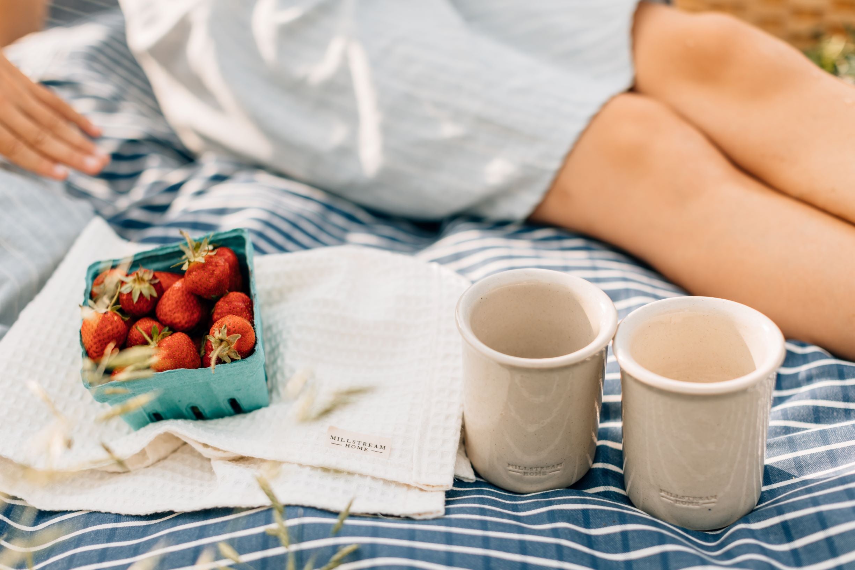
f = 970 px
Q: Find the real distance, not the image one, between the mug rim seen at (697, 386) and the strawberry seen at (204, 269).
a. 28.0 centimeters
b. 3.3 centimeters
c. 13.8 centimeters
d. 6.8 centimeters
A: a
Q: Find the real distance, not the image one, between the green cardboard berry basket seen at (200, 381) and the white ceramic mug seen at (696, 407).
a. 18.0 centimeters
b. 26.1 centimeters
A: b
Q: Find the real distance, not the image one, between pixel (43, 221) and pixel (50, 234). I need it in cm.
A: 1.2 centimeters
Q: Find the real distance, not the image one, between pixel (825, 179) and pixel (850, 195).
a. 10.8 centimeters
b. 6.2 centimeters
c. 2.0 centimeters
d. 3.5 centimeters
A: c
